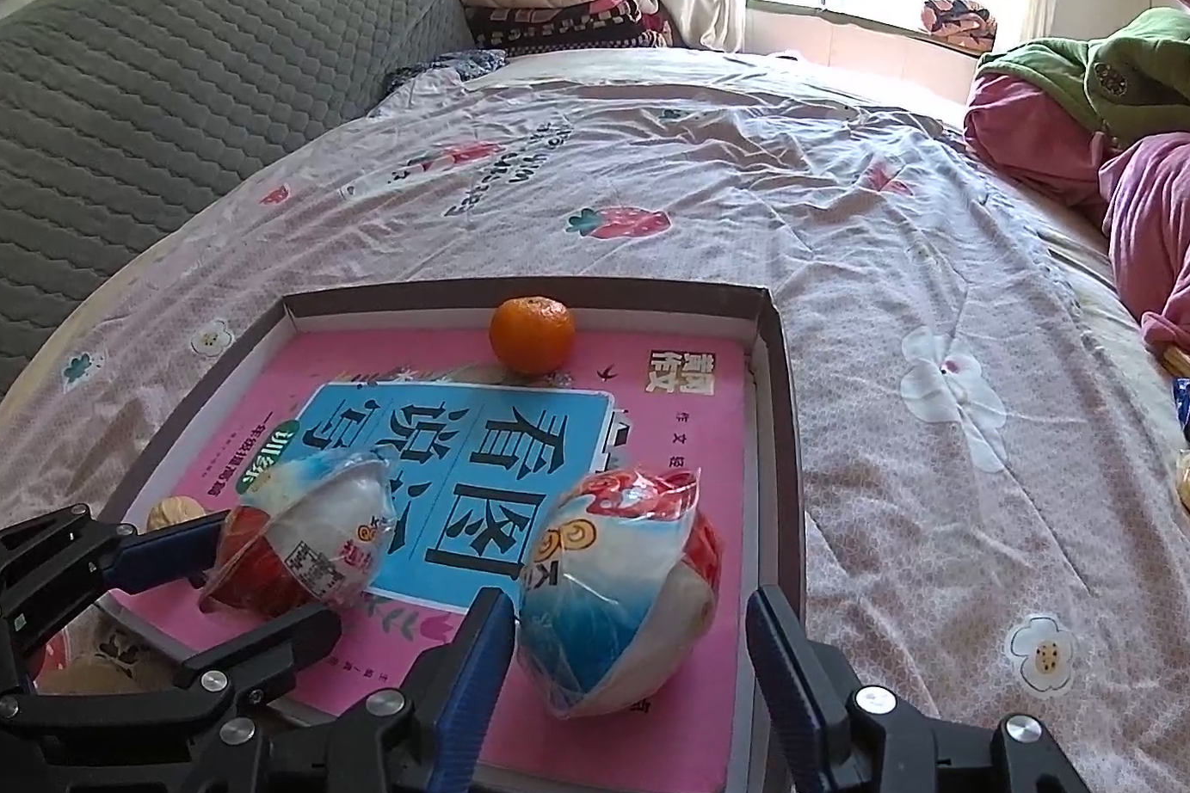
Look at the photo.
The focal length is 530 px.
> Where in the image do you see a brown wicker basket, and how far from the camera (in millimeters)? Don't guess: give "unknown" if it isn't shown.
unknown
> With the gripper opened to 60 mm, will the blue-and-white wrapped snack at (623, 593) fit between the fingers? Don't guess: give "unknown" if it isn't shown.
yes
